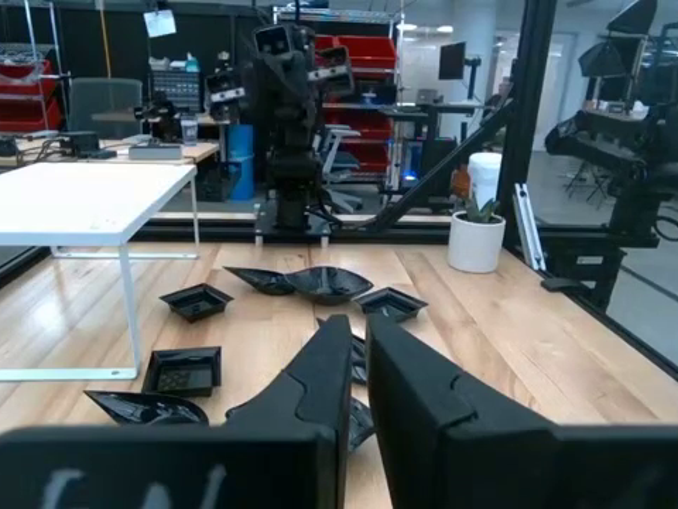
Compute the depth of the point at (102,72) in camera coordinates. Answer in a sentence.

Seen from the camera, the point at (102,72) lies at a depth of 330.9 centimetres.

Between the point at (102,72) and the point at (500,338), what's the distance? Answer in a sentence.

A string stretched from the point at (102,72) to the point at (500,338) would measure 370.3 centimetres.

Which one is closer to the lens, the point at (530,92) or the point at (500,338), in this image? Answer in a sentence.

When the point at (530,92) and the point at (500,338) are compared by distance to the camera, the closer is the point at (500,338).

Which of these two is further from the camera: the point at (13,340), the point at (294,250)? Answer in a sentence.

From the camera's viewpoint, the farther of the point at (13,340) and the point at (294,250) is the point at (294,250).

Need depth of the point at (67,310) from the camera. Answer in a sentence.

The point at (67,310) is at a depth of 50.2 centimetres.

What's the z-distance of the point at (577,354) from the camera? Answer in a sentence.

Along the camera's viewing axis, the point at (577,354) is 47.2 centimetres out.

